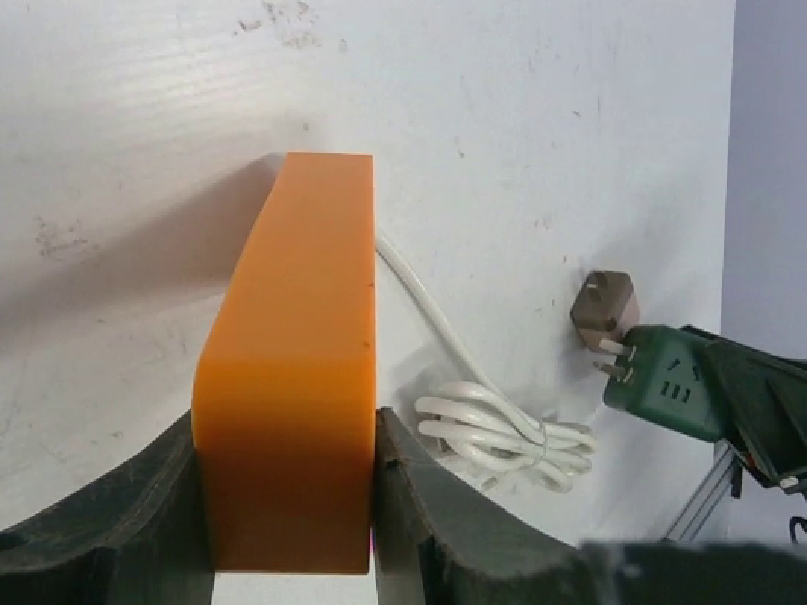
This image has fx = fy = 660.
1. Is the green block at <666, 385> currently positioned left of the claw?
nope
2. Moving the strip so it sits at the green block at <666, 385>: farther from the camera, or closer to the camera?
farther
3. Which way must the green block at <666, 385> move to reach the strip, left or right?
left
